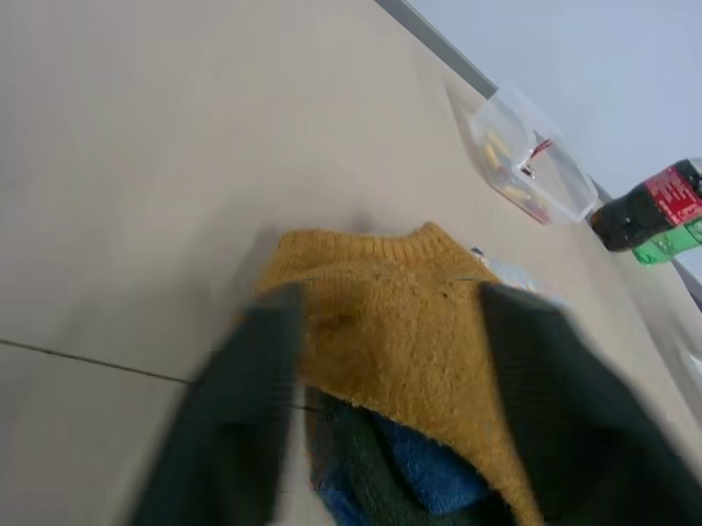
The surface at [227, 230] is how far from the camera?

About 14.3 centimeters from the camera.

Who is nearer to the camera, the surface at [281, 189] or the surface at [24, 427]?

Should be the surface at [24, 427].

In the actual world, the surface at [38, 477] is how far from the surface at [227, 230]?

I'd say 8.2 centimeters.

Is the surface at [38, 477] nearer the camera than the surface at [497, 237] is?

yes

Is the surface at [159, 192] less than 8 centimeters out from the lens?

no

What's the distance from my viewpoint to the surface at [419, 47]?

Somewhere near 39.3 centimeters.

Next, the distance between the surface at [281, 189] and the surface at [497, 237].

That's roughly 17.4 centimeters.

